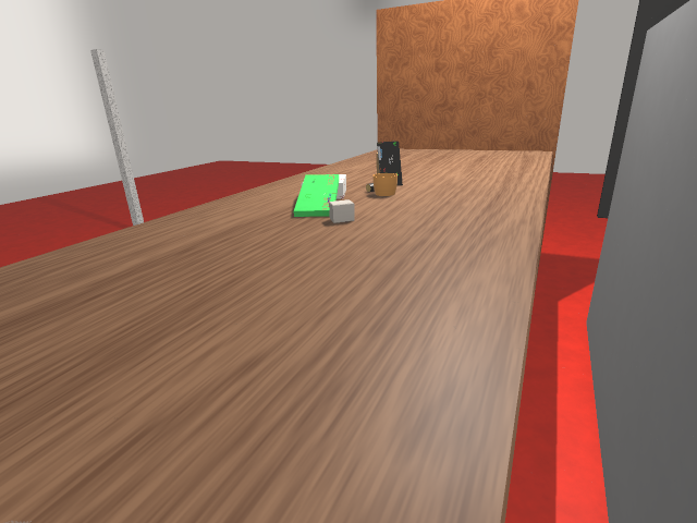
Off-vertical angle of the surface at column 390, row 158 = 21 deg
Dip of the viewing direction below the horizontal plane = 22 deg
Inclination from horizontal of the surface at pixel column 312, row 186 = 14 deg
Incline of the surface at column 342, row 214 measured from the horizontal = 90 deg
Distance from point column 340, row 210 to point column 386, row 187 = 8.0 inches
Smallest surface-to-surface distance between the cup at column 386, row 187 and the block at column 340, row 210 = 6.4 inches
